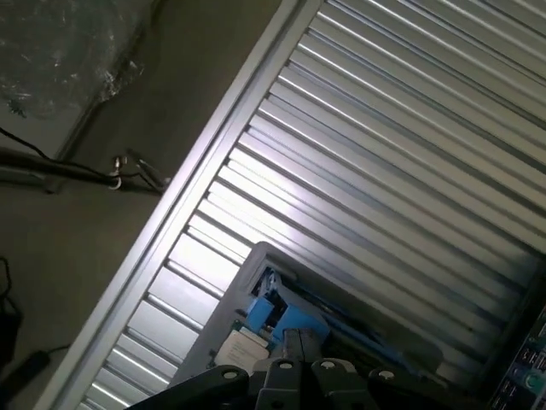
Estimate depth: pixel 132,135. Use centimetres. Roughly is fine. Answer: 118
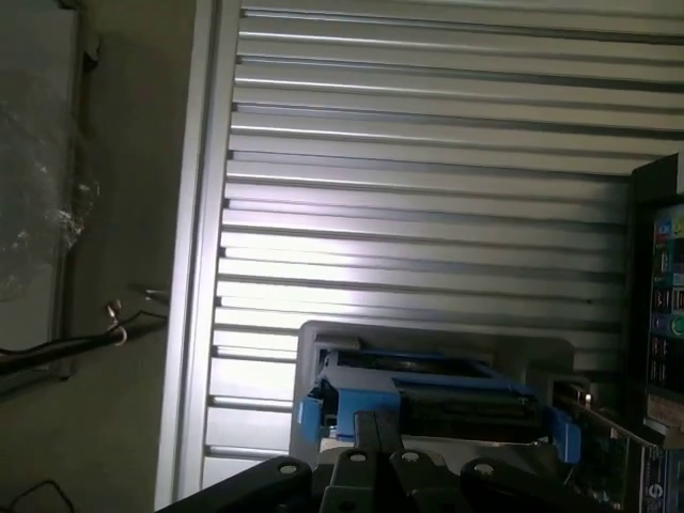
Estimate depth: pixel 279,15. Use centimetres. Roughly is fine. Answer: 35
